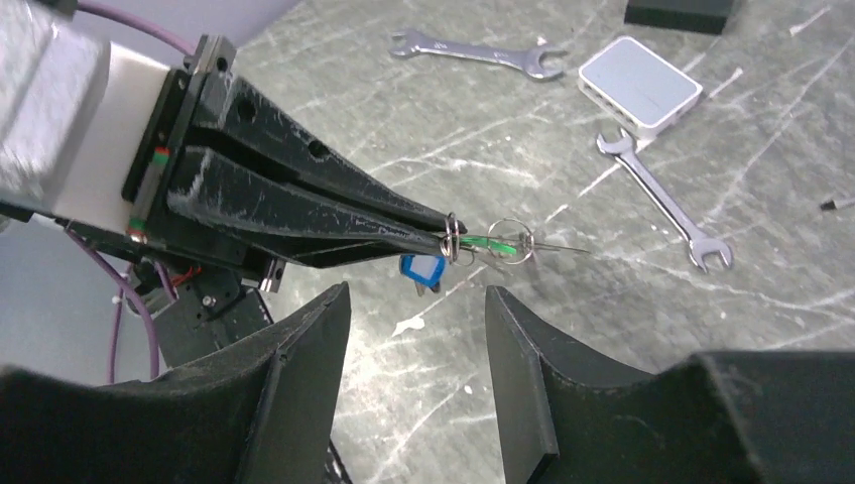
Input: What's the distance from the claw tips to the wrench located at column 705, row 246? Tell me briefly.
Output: Measured from the fingertips, the wrench located at column 705, row 246 is 339 mm away.
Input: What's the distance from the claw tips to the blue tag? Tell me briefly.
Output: Measured from the fingertips, the blue tag is 81 mm away.
